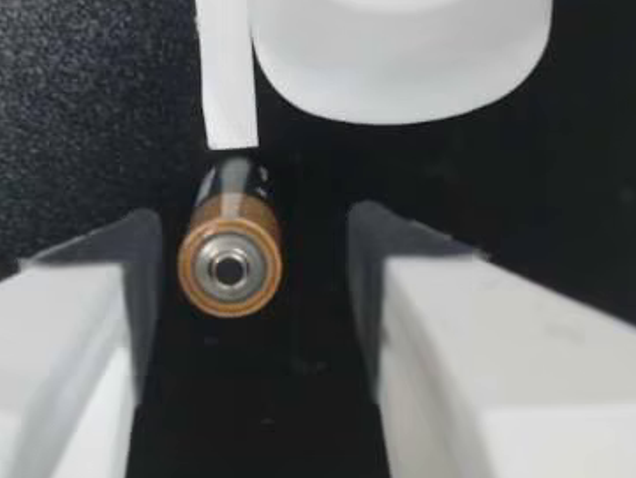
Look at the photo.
Question: The loose battery at pixel (231,261): more than 200 millimeters from the lens or not?
Answer: nope

Question: Measure point (436,127) to the loose battery at pixel (231,261), straight line. Answer in millimetres.
Answer: 59 millimeters

Question: Which of these two is further from the camera: point (446,6), point (249,147)?
Answer: point (249,147)

Question: So how far away from us is point (557,20) in this picture? Answer in millimetres.
Answer: 192 millimeters

Question: What depth would a depth sensor at the camera report for point (256,253)? Answer in millimetres.
Answer: 150 millimeters

Question: Depth estimate for point (92,62), please. Answer in millimetres.
Answer: 190 millimeters

